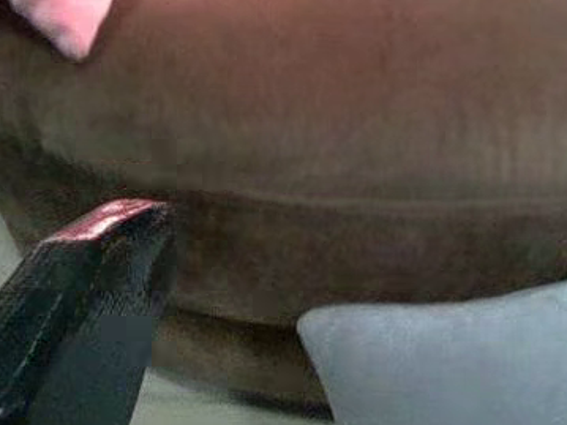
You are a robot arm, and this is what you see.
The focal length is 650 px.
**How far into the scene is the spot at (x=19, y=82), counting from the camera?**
The spot at (x=19, y=82) is at a depth of 15.8 inches.

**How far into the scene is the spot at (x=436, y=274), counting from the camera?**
The spot at (x=436, y=274) is at a depth of 15.6 inches.

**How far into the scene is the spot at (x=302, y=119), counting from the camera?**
The spot at (x=302, y=119) is at a depth of 14.2 inches.

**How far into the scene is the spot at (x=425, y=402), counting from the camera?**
The spot at (x=425, y=402) is at a depth of 14.7 inches.

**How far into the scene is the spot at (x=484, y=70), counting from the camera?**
The spot at (x=484, y=70) is at a depth of 14.4 inches.

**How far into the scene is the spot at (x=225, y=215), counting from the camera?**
The spot at (x=225, y=215) is at a depth of 15.3 inches.

